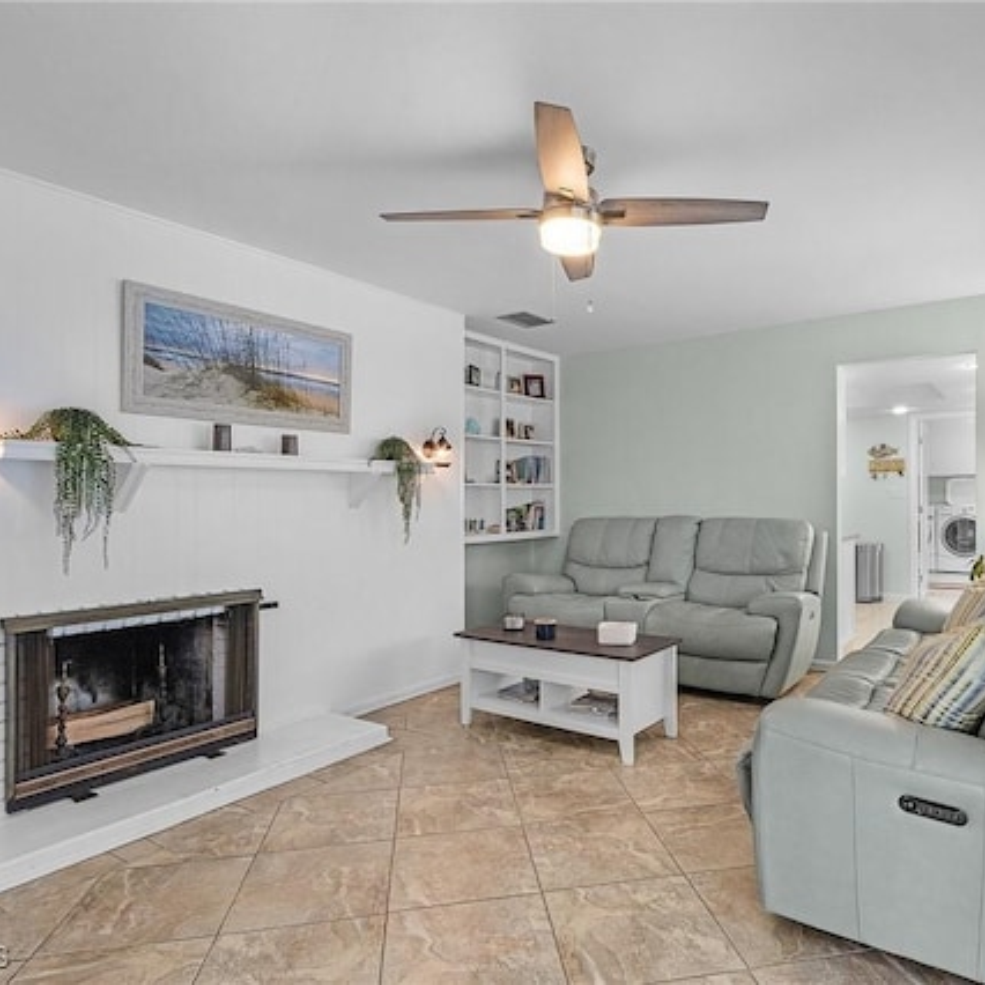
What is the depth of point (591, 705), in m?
3.715
